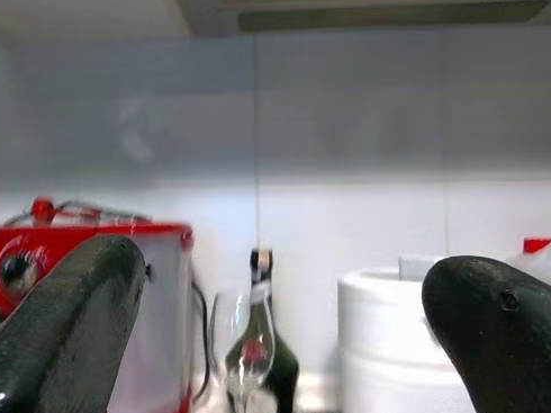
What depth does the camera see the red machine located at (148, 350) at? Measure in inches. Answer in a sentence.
The camera is separated from the red machine located at (148, 350) by 19.0 inches.
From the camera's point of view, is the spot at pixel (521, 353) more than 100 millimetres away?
No
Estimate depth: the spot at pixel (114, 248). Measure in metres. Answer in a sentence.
Seen from the camera, the spot at pixel (114, 248) lies at a depth of 0.088 metres.
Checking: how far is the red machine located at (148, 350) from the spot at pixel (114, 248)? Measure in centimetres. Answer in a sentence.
The real-world distance between the red machine located at (148, 350) and the spot at pixel (114, 248) is approximately 43.4 centimetres.
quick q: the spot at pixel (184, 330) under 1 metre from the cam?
Yes
